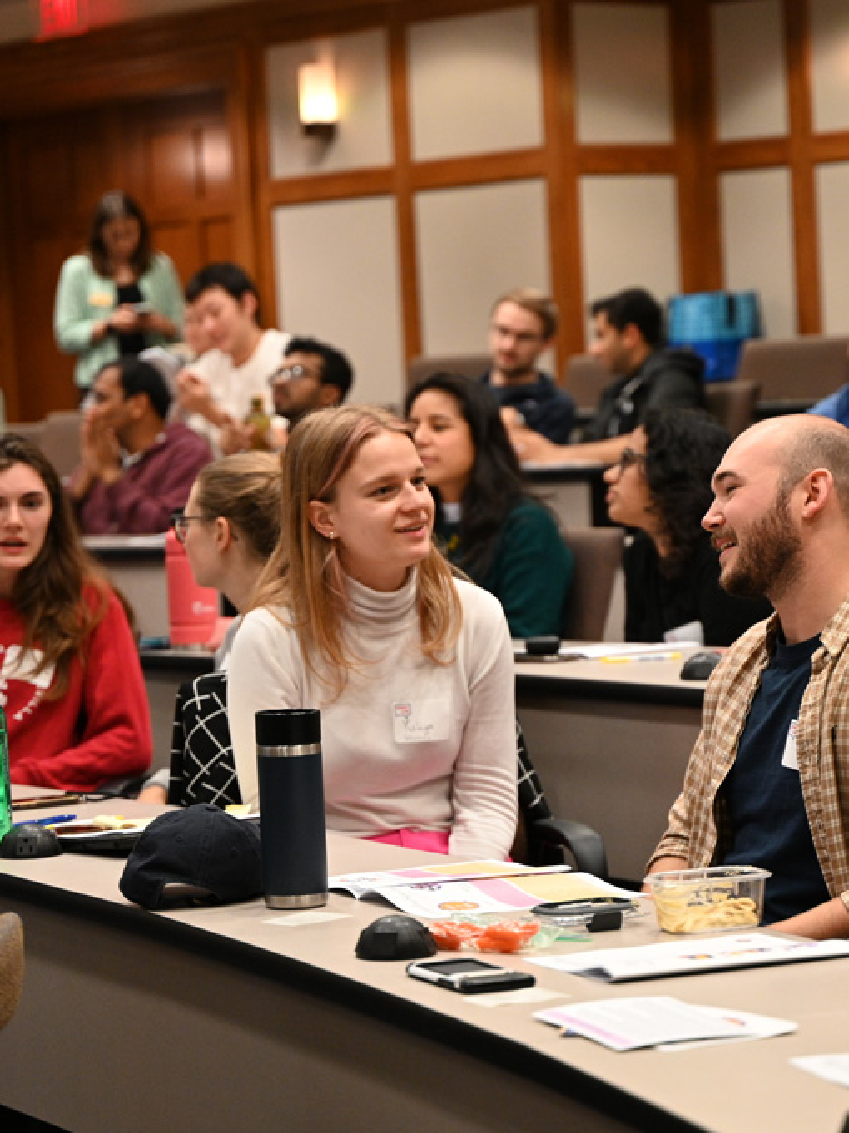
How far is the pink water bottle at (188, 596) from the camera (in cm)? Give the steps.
Opposite edges: (171, 530), (178, 645)
True size: about 28.5 cm
Apparent size = sqrt((178 - 171)^2 + (645 - 530)^2) = 115 px
Focal length: about 1950 px
Depth = focal length * true size / apparent size = 1950 * 28.5 / 115 = 483.3 cm
